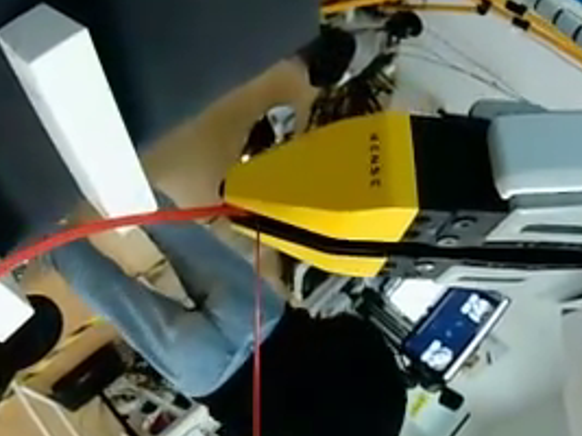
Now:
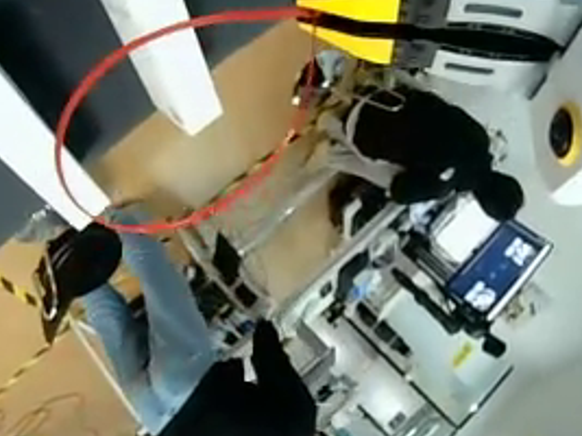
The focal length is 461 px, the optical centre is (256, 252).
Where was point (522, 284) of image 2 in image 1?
[479, 341]
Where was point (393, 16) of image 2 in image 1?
[396, 235]
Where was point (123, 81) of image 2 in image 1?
[43, 168]
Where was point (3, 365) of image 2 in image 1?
out of view
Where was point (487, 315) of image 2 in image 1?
[444, 374]
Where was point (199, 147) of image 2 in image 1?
hidden
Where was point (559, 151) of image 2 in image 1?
out of view
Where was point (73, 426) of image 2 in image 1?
out of view
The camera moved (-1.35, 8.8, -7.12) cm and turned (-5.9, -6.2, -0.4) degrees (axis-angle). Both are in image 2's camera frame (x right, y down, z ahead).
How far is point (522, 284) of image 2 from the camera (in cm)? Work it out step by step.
Match in image 1: (479, 341)
Lens distortion: too large to triangulate
Depth ~ 223.0 cm
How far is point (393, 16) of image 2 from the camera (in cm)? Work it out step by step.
Match in image 1: (396, 235)
Lens distortion: too large to triangulate
Depth ~ 17.5 cm
